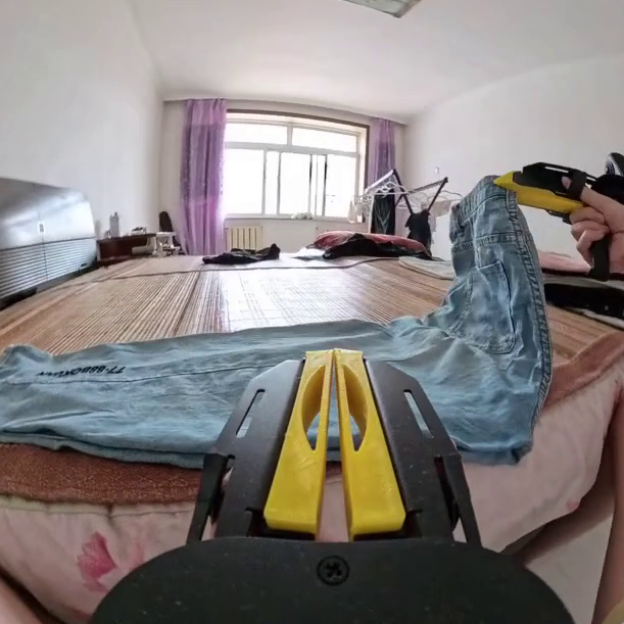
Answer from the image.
- For this image, determine the depth of the spot at pixel (379, 172). Answer in a sentence.
- It's 5768 mm away.
- I want to know how far the spot at pixel (241, 364) is from the spot at pixel (379, 172). Answer in a sentence.
- It comes to 6217 mm.
- camera to the spot at pixel (135, 502) distance pls
Tell me briefly.
- Somewhere near 271 mm.
- Depth estimate for the spot at pixel (235, 122), please. Answer in a sentence.
- Its depth is about 5000 mm.
- I'm trying to figure out if the spot at pixel (130, 450) or the spot at pixel (286, 220) is closer to the camera. Which? Answer in a sentence.
- It looks like the spot at pixel (130, 450) is nearer.
